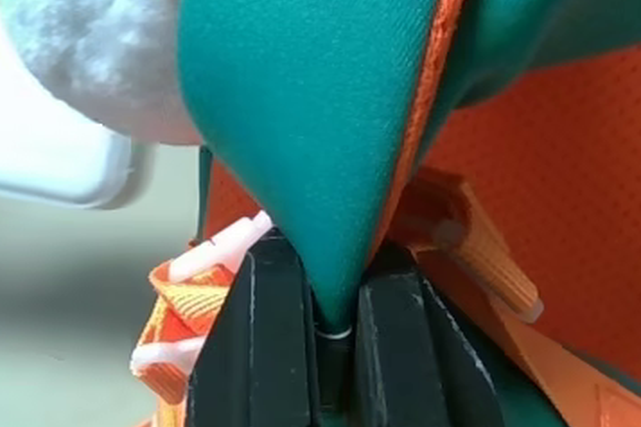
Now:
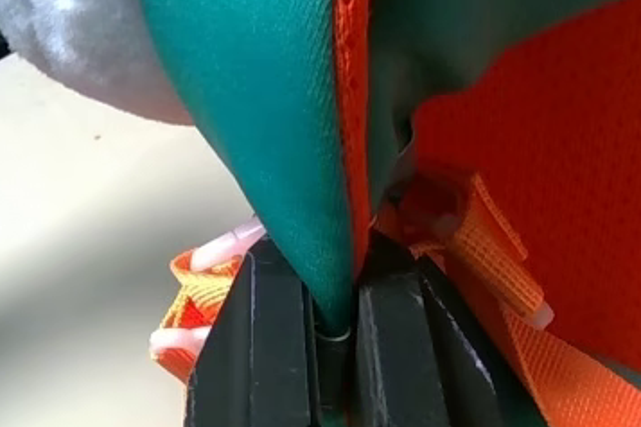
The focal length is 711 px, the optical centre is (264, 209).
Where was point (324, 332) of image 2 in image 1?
on the gripper
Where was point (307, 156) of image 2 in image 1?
moved
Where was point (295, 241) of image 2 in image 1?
moved
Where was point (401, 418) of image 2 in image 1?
on the gripper
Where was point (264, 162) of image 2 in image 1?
moved
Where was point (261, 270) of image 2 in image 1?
on the gripper
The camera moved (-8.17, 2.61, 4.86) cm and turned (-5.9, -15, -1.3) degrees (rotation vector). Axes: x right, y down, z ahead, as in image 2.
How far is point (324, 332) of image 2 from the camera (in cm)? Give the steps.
Same point in image 1: it moves with the camera, so can't triangulate
Depth by eye ~ 10.1 cm
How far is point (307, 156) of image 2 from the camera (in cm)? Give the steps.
Same point in image 1: it moved, so can't triangulate
Depth by eye ~ 9.0 cm
